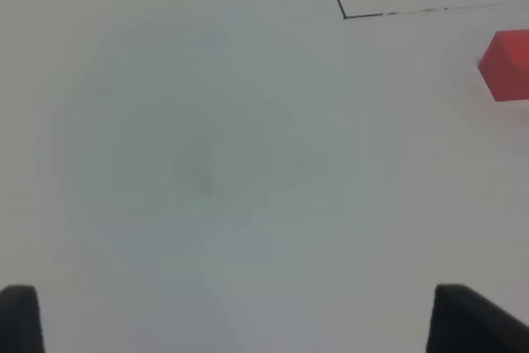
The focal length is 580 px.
> is the red cube near (x=504, y=66) left of the jaws
no
> What's the approach-axis offset to the red cube near (x=504, y=66) from the fingertips? Tell me briefly.
347 mm or so.
